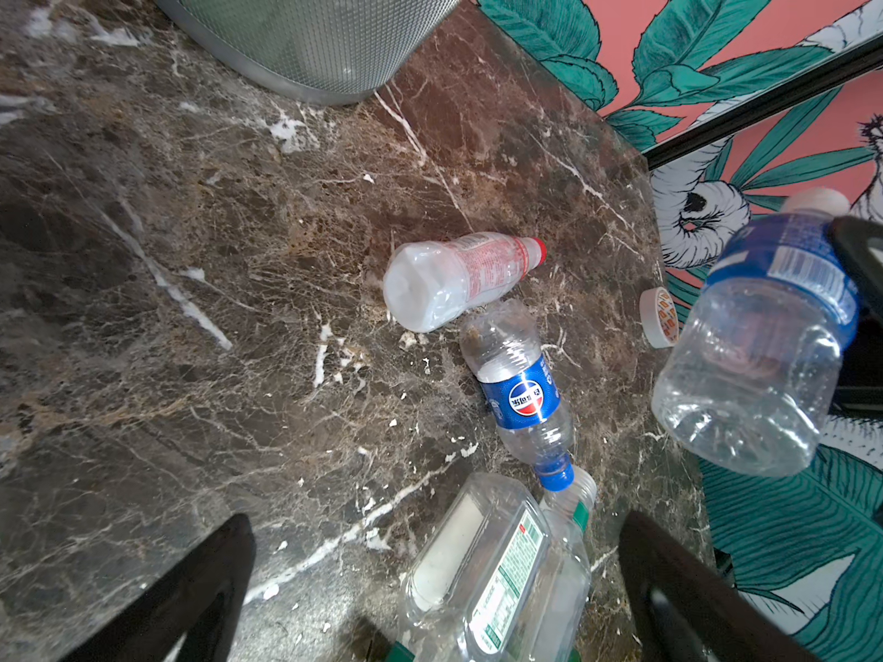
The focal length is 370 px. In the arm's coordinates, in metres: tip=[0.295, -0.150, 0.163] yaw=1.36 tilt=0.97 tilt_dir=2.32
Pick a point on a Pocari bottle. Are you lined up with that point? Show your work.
Pocari bottle: at (756, 356)
Where the gripper would land if lowered straight down: (252, 480)
Gap right in the image ~ 0.156 m
Gap up in the image ~ 0.055 m
Image right, in the arm's axes = (cos(yaw), sin(yaw)) = (cos(1.36), sin(1.36)) = (0.209, 0.978)
Image up, in the arm's axes = (-sin(yaw), cos(yaw)) = (-0.978, 0.209)
Move = gap right * image right + gap up * image up = 0.156 * (0.209, 0.978) + 0.055 * (-0.978, 0.209) = (-0.021, 0.164) m
Goal = tip + move = (0.295, -0.150) + (-0.021, 0.164) = (0.274, 0.014) m
Distance to move = sqrt((-0.021)**2 + 0.164**2) = 0.165 m
Lined up (within 0.02 m)? 0.165 >= 0.02, so no
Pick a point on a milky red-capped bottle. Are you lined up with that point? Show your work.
Milky red-capped bottle: at (458, 281)
Where the gripper would land if lowered straight down: (252, 480)
Gap right in the image ~ 0.095 m
Gap up in the image ~ 0.113 m
Image right, in the arm's axes = (cos(yaw), sin(yaw)) = (cos(1.36), sin(1.36)) = (0.209, 0.978)
Image up, in the arm's axes = (-sin(yaw), cos(yaw)) = (-0.978, 0.209)
Move = gap right * image right + gap up * image up = 0.095 * (0.209, 0.978) + 0.113 * (-0.978, 0.209) = (-0.091, 0.117) m
Goal = tip + move = (0.295, -0.150) + (-0.091, 0.117) = (0.204, -0.033) m
Distance to move = sqrt((-0.091)**2 + 0.117**2) = 0.148 m
Lined up (within 0.02 m)? 0.148 >= 0.02, so no
